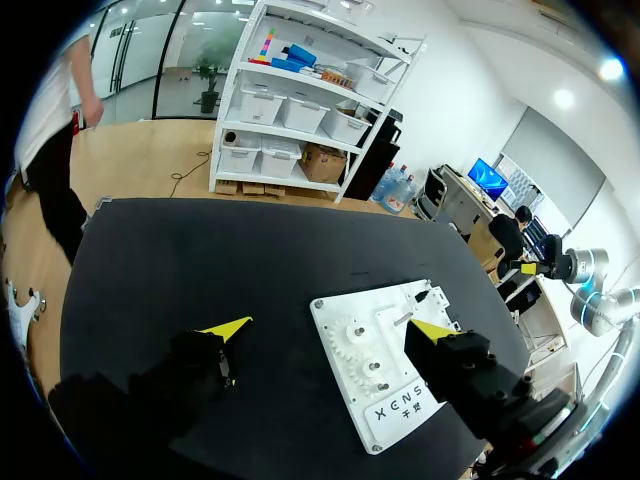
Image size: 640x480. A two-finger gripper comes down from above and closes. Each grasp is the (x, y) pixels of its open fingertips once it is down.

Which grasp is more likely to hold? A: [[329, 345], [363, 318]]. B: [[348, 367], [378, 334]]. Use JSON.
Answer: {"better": "A", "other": "slips"}

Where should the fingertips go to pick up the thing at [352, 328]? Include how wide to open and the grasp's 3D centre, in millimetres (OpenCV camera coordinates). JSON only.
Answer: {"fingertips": [[344, 313], [355, 356]], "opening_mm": 65, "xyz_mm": [28, 123, 269]}

